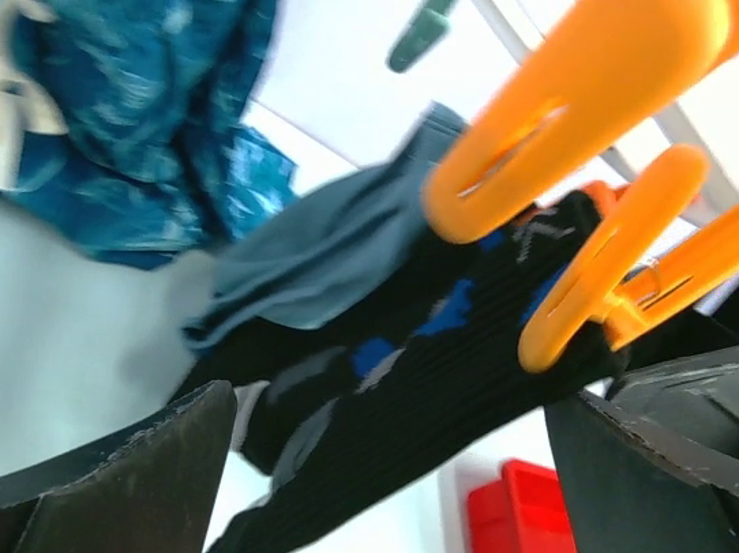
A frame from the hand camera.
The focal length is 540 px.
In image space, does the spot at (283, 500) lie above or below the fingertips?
Below.
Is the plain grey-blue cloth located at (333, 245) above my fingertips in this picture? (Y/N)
Y.
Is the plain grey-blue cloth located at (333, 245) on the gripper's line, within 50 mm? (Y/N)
N.
